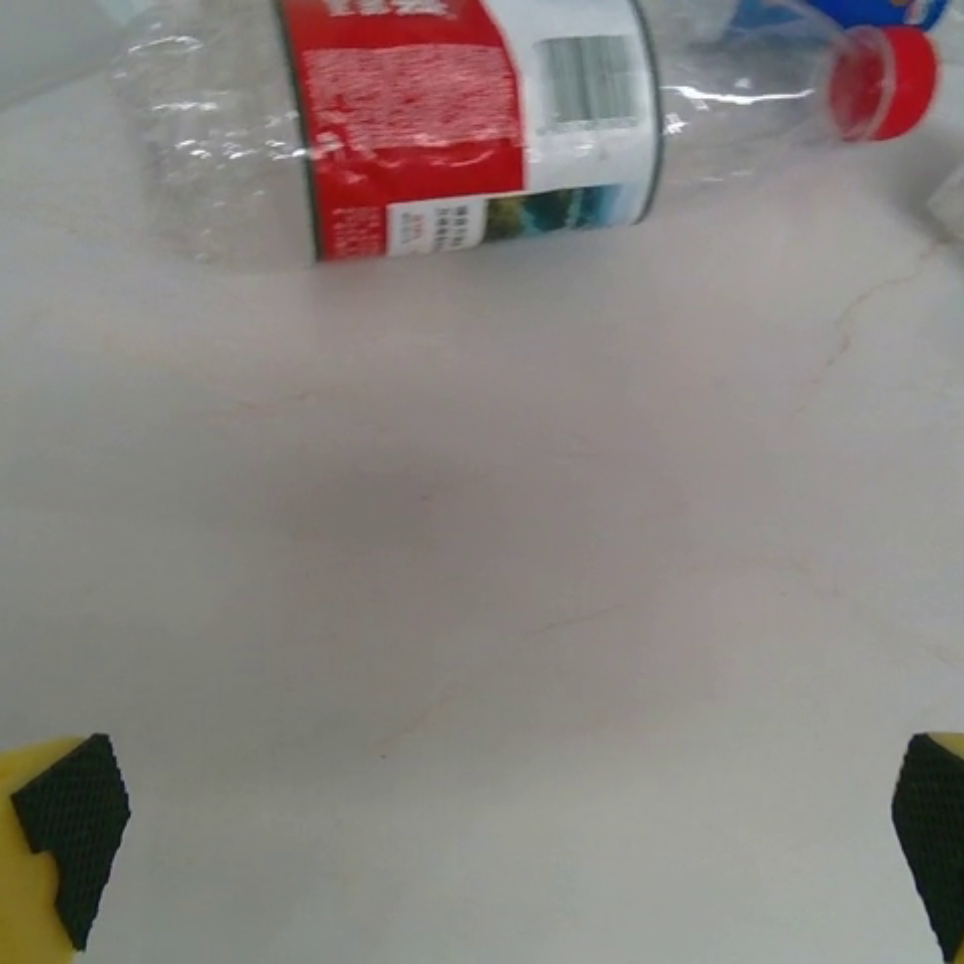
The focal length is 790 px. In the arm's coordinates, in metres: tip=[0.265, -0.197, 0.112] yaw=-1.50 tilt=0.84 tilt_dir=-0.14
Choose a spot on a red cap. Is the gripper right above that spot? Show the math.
Red cap: at (882, 81)
Spot straight below the gripper: (409, 778)
Gap right in the picture: about 0.126 m
Gap up in the picture: about 0.189 m
Picture right, in the arm's axes = (cos(yaw), sin(yaw)) = (cos(-1.50), sin(-1.50)) = (0.071, -0.997)
Picture up, in the arm's axes = (-sin(yaw), cos(yaw)) = (0.997, 0.071)
Move = gap right * picture right + gap up * picture up = 0.126 * (0.071, -0.997) + 0.189 * (0.997, 0.071) = (0.197, -0.112) m
Target = tip + move = (0.265, -0.197) + (0.197, -0.112) = (0.462, -0.309) m
Distance to move = sqrt(0.197^2 + (-0.112)^2) = 0.227 m
Lined up (within 0.02 m)? 0.227 >= 0.02, so no
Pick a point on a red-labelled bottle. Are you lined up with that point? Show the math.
Red-labelled bottle: at (470, 121)
Spot straight below the gripper: (409, 778)
Gap right in the picture: about 0.003 m
Gap up in the picture: about 0.143 m
Picture right, in the arm's axes = (cos(yaw), sin(yaw)) = (cos(-1.50), sin(-1.50)) = (0.071, -0.997)
Picture up, in the arm's axes = (-sin(yaw), cos(yaw)) = (0.997, 0.071)
Move = gap right * picture right + gap up * picture up = 0.003 * (0.071, -0.997) + 0.143 * (0.997, 0.071) = (0.143, 0.007) m
Target = tip + move = (0.265, -0.197) + (0.143, 0.007) = (0.408, -0.190) m
Distance to move = sqrt(0.143^2 + 0.007^2) = 0.143 m
Lined up (within 0.02 m)? 0.143 >= 0.02, so no
